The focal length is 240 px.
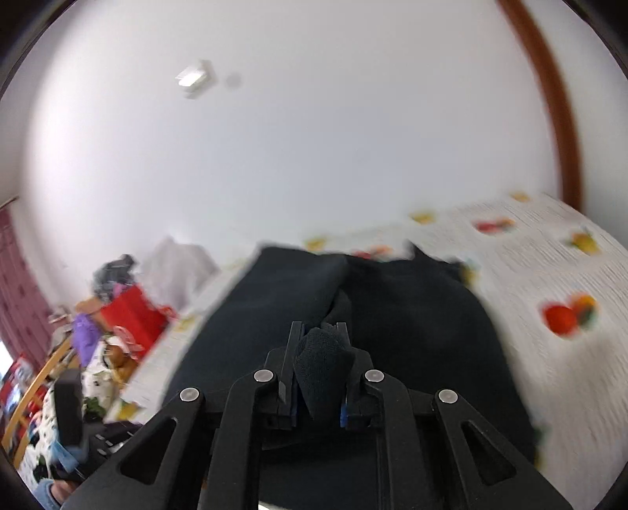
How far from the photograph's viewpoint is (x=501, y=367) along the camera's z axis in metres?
0.145

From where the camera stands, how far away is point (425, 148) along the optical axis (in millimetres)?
428

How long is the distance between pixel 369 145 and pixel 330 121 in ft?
0.321

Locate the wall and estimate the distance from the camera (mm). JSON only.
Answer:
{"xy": [314, 137], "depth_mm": 468}

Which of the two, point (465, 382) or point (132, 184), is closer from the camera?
point (465, 382)

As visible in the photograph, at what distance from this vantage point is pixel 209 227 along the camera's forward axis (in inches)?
24.84

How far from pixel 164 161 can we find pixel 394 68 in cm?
64.7

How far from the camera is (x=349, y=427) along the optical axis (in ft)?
0.213

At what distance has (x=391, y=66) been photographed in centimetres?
35.2

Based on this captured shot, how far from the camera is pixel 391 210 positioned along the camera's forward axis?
512 millimetres

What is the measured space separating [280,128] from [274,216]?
21.7cm

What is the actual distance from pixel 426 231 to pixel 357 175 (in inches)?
7.47

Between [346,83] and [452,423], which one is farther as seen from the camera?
[346,83]

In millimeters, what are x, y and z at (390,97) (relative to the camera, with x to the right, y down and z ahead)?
(148, -350, 391)

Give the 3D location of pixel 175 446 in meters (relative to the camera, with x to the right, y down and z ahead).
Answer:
(-0.038, 0.047, 0.042)

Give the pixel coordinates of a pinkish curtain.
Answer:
(16, 275)

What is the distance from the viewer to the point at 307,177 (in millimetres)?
515

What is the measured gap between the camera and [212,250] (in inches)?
26.31

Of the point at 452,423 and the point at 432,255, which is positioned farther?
the point at 432,255
